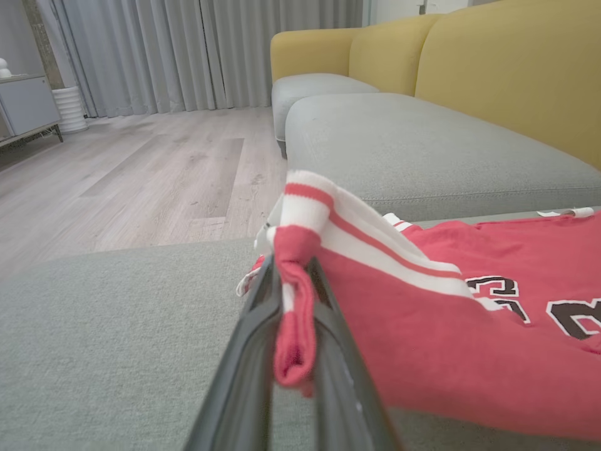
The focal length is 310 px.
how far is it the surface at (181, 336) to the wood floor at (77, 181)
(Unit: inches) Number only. 69.6
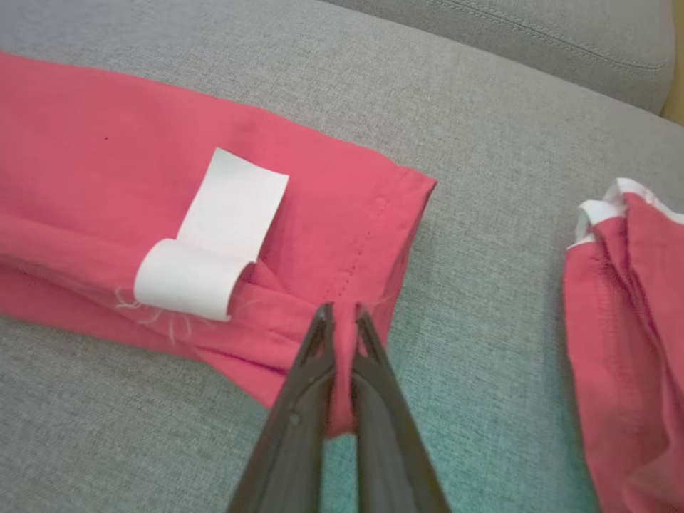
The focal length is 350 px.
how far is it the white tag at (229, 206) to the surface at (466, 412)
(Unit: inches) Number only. 4.5
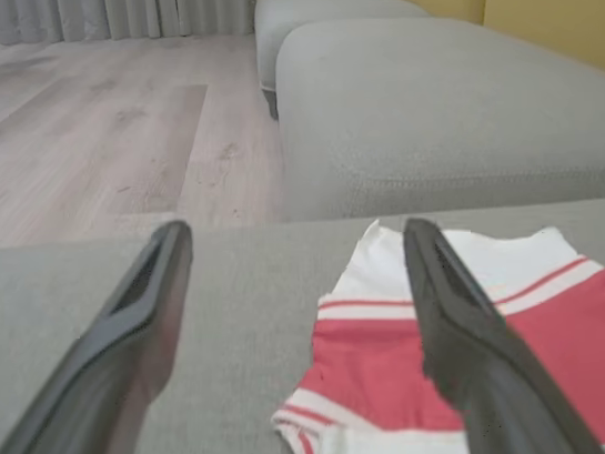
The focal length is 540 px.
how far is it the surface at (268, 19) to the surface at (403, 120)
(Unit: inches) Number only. 53.6
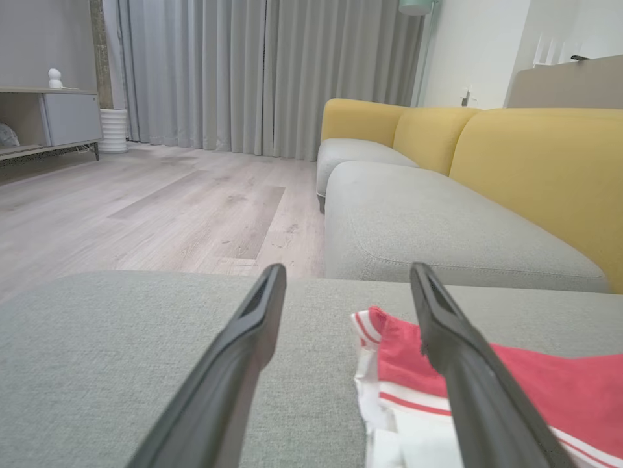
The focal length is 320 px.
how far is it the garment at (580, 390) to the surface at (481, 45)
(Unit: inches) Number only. 91.7
